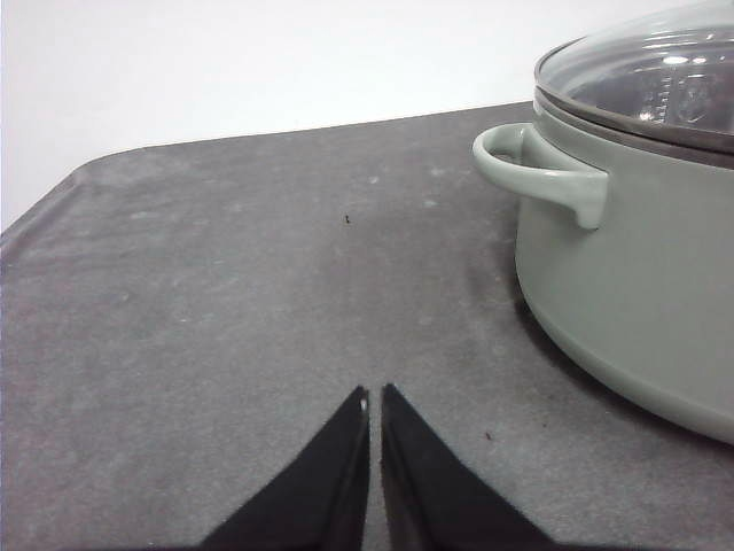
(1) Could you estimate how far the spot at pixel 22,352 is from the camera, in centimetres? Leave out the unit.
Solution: 35.2
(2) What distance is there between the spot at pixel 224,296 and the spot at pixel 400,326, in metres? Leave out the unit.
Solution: 0.139
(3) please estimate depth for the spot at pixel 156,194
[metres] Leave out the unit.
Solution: 0.576
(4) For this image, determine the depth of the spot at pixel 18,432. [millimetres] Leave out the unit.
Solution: 291
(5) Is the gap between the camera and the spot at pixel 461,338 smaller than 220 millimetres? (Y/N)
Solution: N.
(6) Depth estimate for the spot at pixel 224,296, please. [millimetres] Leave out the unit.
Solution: 386
